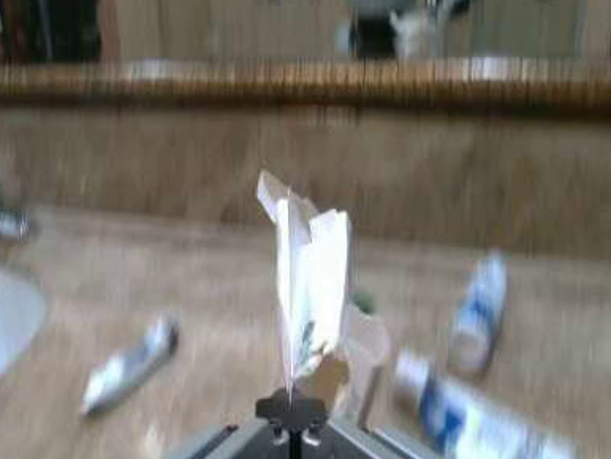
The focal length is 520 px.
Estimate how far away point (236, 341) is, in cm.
54.8
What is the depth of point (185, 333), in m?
0.564
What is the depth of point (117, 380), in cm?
48.8
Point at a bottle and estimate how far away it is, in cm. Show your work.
Position in the image: (477, 320)
Endpoints: (459, 307), (500, 318)
Span in pixels = sqrt((500 - 459)^2 + (318 - 307)^2) = 42 px
Actual span: about 3.9 cm
Depth = focal length * actual span / span in pixels = 520 * 3.9 / 42 = 48.3 cm
